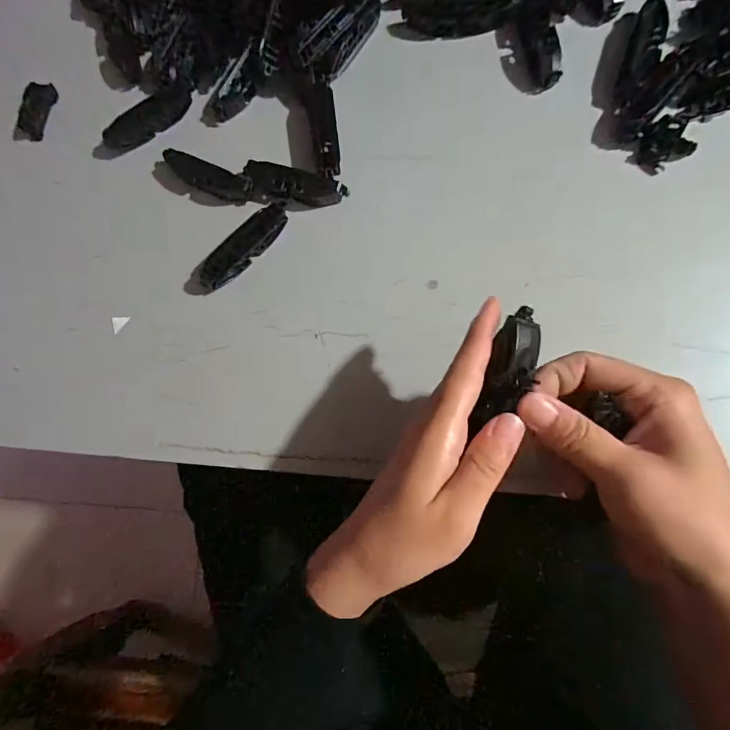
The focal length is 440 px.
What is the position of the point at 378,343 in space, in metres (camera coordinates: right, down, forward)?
(0.010, -0.015, 0.304)

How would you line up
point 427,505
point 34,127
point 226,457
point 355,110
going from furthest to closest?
point 34,127
point 355,110
point 226,457
point 427,505

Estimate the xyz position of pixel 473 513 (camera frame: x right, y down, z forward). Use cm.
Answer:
(4.8, 6.6, 19.7)

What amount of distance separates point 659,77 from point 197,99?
13.33 inches

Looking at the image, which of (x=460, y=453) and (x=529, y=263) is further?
(x=529, y=263)

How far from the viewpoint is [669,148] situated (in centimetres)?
30.8

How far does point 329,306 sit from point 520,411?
0.159m

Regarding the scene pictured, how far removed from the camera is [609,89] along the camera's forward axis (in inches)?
12.79

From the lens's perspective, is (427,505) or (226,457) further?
(226,457)

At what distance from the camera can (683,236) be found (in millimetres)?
298

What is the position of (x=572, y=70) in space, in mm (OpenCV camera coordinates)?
(150, -212, 330)

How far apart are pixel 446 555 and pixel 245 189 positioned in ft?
0.938

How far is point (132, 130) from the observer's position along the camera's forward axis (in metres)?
0.350

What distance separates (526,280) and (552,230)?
40 mm

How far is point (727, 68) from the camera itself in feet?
1.022

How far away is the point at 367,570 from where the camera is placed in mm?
197

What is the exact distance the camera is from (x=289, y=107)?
1.143 feet

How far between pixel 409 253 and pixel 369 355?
7.7 cm

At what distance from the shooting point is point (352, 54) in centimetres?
34.4

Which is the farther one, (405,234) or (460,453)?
(405,234)

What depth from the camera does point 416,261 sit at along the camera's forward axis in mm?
312

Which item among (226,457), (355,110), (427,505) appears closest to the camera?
(427,505)

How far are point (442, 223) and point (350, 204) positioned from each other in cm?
6.7
